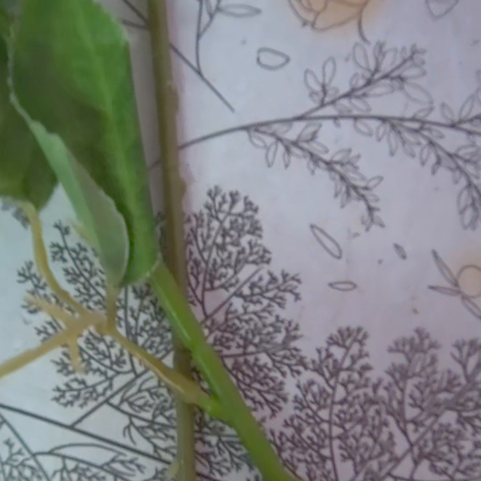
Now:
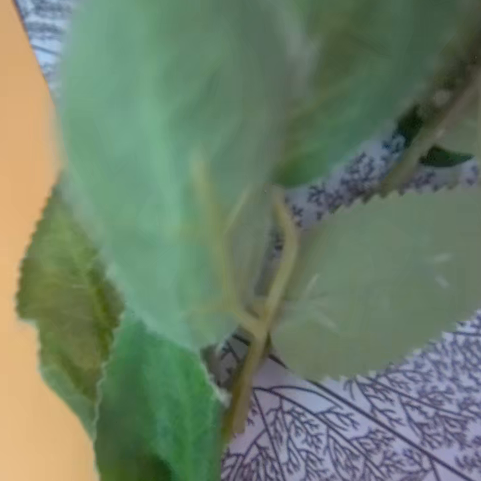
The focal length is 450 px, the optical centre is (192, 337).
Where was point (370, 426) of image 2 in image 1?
[157, 467]
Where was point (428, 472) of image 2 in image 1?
out of view
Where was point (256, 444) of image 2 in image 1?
out of view
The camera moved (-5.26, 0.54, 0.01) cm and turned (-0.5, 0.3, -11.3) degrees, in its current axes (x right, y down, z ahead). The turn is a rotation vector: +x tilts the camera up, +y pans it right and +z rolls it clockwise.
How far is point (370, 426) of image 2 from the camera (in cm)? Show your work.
In image 1: (157, 467)
Lens distortion: small, but non-square pixels can throw off triangulation
Depth ≈ 9.9 cm
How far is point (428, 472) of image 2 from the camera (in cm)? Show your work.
In image 1: out of view, so can't triangulate
Depth ≈ 9.9 cm
